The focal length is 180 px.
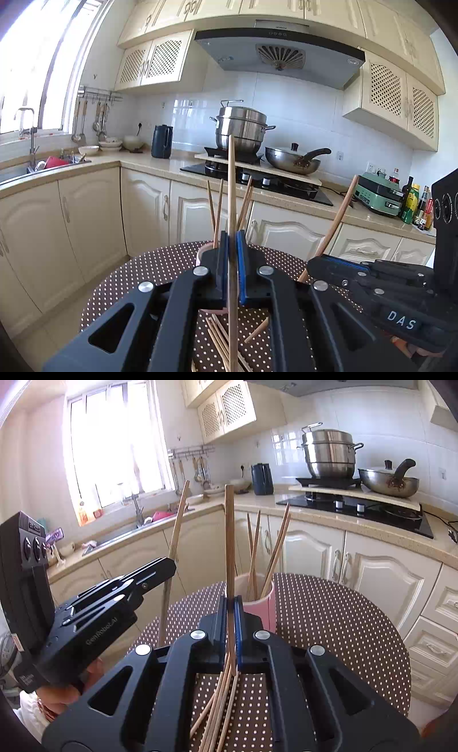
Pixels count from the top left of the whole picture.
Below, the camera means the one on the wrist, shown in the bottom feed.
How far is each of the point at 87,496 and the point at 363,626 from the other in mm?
1872

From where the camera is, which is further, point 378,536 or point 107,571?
point 107,571

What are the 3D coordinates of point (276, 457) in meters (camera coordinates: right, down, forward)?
(0.397, -0.847, 1.303)

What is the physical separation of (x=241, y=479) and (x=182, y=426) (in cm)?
82.3

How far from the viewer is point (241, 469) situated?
1.692 metres

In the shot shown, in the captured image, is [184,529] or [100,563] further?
[184,529]

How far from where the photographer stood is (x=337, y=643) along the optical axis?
24.7 cm

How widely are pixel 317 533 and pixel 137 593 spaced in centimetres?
69.4

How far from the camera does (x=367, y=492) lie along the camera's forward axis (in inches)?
21.59

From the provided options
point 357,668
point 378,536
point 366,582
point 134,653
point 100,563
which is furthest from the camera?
point 100,563

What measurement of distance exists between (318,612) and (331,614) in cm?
3.2

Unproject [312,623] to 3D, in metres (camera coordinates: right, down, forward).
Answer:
(0.164, 0.133, 0.307)

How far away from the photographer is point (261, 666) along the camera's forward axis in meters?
0.066

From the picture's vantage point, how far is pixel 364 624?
0.257 metres

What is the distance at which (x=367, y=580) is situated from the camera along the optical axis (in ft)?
1.692

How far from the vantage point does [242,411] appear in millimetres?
929

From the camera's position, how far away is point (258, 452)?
1425 mm
